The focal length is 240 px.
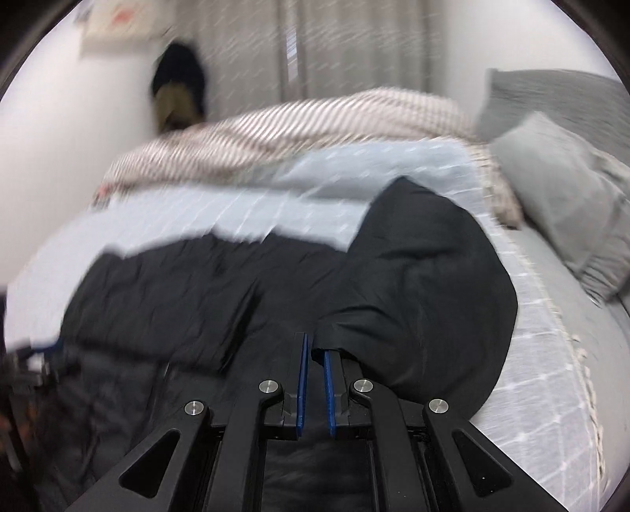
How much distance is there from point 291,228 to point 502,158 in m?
0.70

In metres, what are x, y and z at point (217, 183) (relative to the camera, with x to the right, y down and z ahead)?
(-0.321, -0.299, 0.688)

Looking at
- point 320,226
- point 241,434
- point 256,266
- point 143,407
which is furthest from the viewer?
point 320,226

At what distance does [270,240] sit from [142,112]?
2.14m

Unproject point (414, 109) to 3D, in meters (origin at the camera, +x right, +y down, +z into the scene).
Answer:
(0.294, -0.513, 0.568)

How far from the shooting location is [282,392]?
0.07 meters

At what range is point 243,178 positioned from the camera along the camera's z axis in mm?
641

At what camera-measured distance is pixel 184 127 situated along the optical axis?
1.57 meters

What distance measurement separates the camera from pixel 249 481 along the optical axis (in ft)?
0.13

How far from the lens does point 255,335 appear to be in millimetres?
260

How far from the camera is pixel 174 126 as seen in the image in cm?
152.9

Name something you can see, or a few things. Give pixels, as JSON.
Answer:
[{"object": "curtain", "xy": [315, 47]}]

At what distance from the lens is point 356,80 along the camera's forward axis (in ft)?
4.82

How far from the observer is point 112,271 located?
299 millimetres

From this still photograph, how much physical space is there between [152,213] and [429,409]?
0.79 meters

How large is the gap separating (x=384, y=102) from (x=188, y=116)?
181.2cm

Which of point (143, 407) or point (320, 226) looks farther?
point (320, 226)

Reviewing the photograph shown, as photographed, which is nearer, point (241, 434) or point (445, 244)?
point (241, 434)
